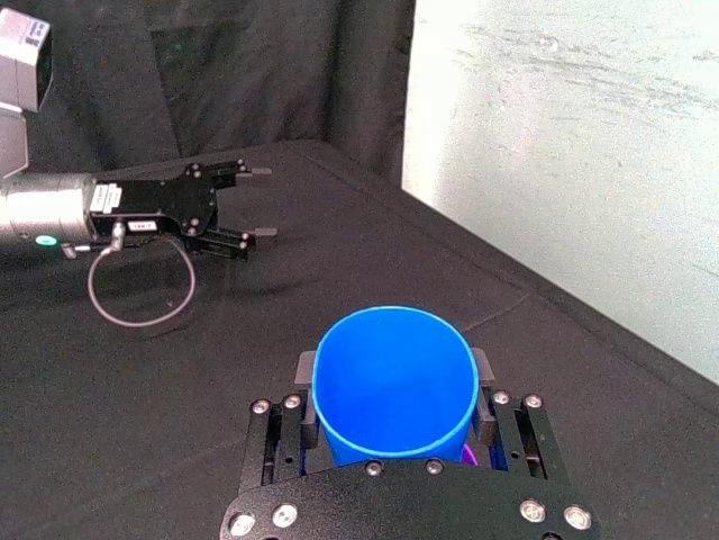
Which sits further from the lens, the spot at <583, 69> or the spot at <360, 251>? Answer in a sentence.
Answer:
The spot at <583, 69> is farther.
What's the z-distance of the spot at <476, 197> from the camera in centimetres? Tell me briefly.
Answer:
93.4 cm or so.
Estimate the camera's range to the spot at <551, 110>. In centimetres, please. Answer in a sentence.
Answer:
It's about 71.9 cm away.
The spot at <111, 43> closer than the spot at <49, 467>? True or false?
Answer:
False
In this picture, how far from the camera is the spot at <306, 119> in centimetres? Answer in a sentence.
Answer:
It's roughly 85.2 cm from the lens.
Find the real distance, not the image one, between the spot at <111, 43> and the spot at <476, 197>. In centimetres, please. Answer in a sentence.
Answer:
My estimate is 69.7 cm.
